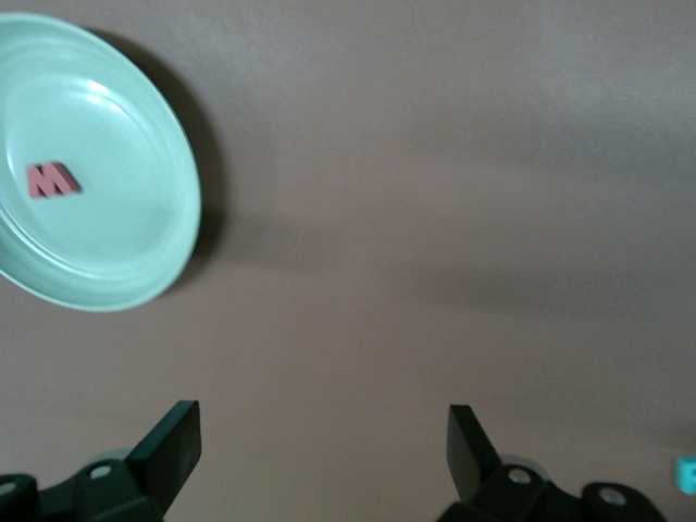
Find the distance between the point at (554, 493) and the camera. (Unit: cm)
10.5 cm
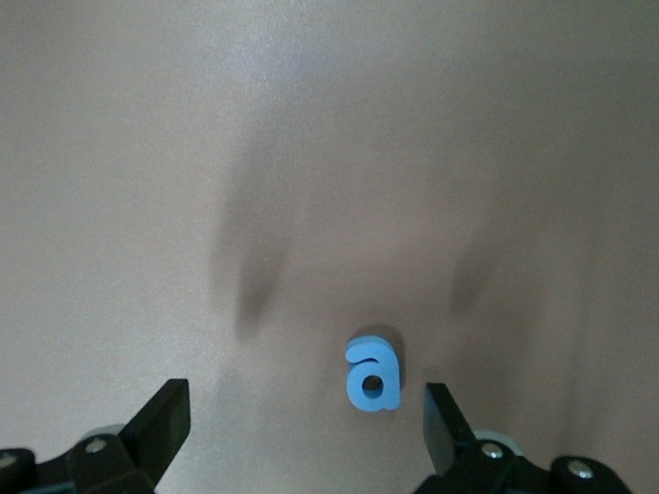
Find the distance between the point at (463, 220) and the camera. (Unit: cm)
17.2 cm
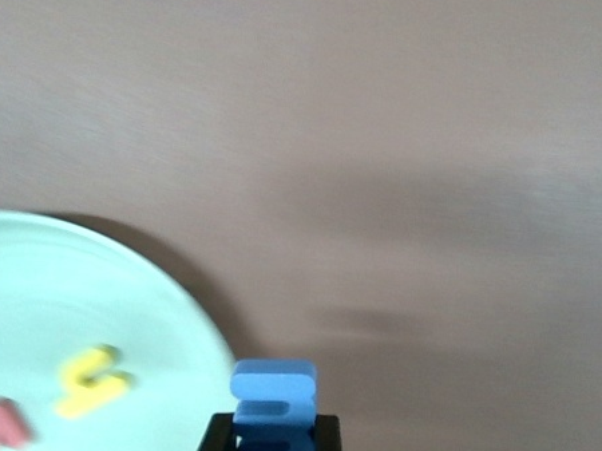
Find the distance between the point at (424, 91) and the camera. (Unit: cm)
22.7 cm
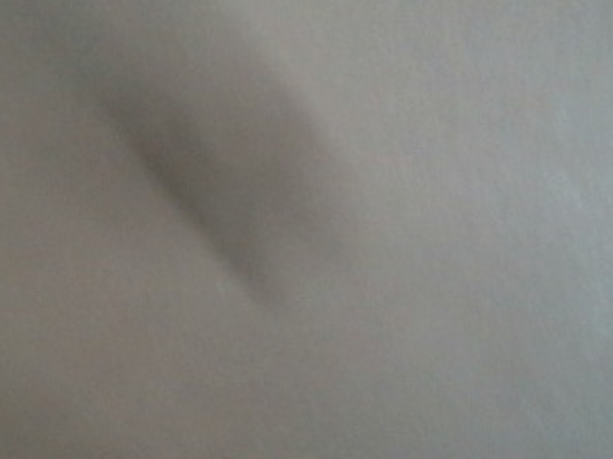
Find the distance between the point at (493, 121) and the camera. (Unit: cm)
21.7 cm
